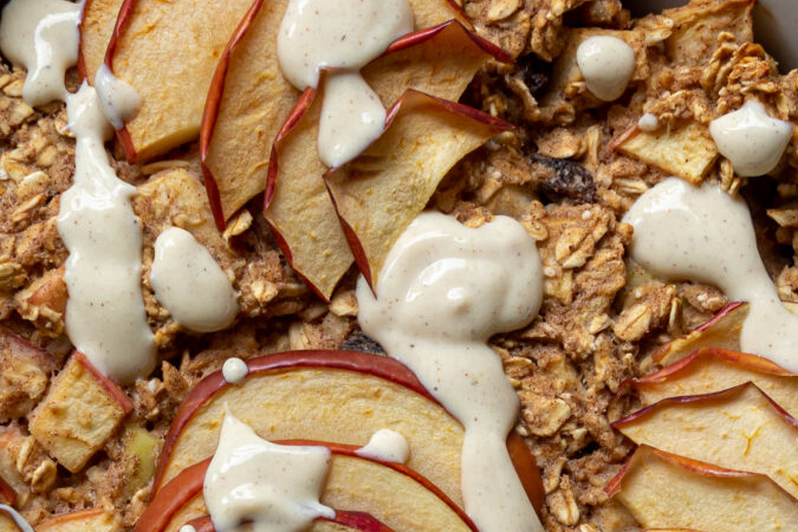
<question>Estimate depth: the thin apple slice with red skin near <326, 421>. Use centimeters. A rough figure will do.</question>
<answer>It's about 41 cm away.</answer>
<question>what depth is point <222, 322> at
Use centimeters. A rough figure will do.</question>
<answer>Approximately 41 cm.</answer>
<question>Give an estimate of the distance between point <698, 270> and point <222, 322>. Use centimeters. A rough figure will do.</question>
<answer>I'd say 8 cm.</answer>
<question>Tell me how far into the scene point <698, 270> sits, measured from the camera. Use centimeters. A rough figure will do.</question>
<answer>It's 42 cm away.</answer>
<question>Say whether point <17, 423> is located less than 70 cm from the camera that shot this. Reply YES or NO.</question>
<answer>YES</answer>
